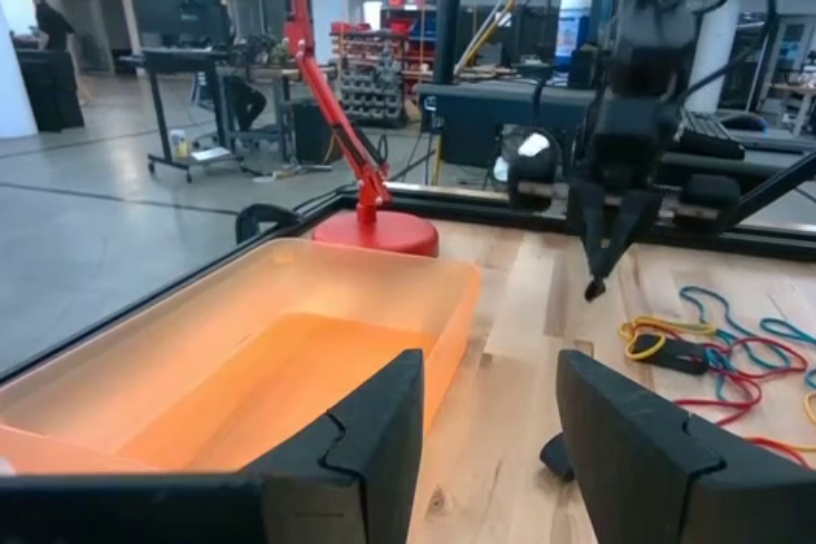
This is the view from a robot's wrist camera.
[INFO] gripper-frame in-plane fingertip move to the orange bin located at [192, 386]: left by 18.7 cm, down by 13.0 cm
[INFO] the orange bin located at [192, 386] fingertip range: 30.6 cm
